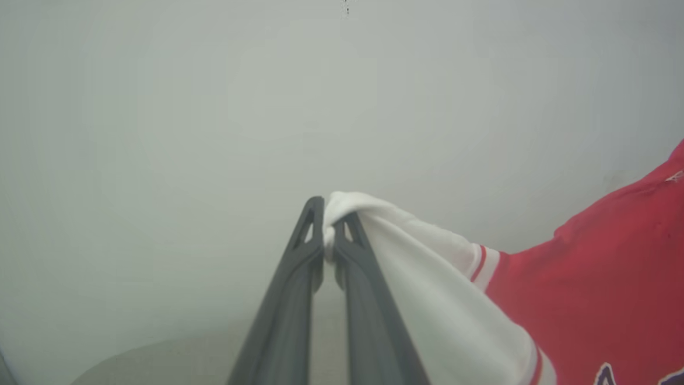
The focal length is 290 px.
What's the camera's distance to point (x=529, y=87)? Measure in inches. 23
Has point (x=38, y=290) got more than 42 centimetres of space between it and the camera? Yes
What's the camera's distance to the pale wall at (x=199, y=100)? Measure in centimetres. 51
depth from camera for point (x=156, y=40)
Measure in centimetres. 48
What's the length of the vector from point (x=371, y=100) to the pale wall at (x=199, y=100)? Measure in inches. 13
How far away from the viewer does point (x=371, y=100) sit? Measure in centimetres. 54
